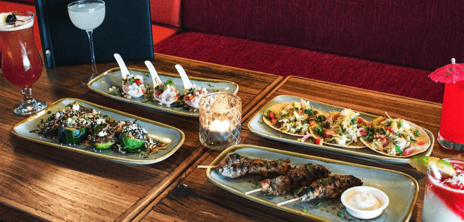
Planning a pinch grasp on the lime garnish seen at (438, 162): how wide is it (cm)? The lime garnish seen at (438, 162): about 2.5 centimetres.
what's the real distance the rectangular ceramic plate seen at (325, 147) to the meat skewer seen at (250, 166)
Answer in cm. Looks like 14.2 centimetres.
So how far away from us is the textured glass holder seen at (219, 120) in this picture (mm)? 1089 millimetres from the camera.
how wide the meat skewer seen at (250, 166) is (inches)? It measures about 1.0 inches.
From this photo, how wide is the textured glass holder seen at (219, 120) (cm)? It measures about 6.8 centimetres.
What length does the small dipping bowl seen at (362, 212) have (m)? 0.067 metres or so.
